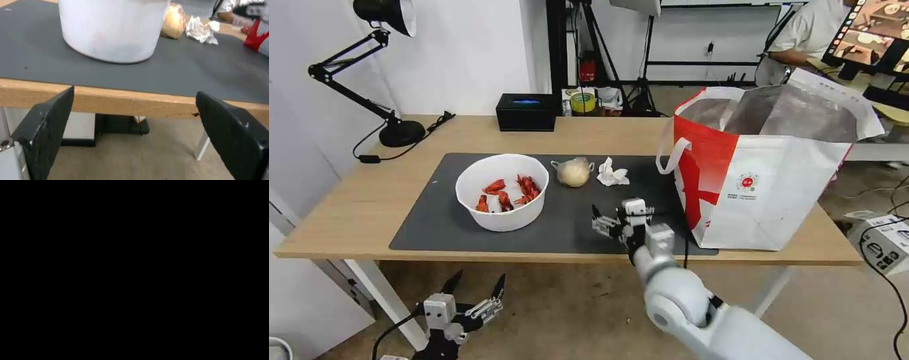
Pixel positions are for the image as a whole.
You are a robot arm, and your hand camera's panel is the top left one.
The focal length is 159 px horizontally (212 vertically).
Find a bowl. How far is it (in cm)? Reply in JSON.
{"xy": [112, 20], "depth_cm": 22.1}
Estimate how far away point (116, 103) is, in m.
0.211
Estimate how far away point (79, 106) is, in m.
0.207
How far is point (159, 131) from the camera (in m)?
1.390
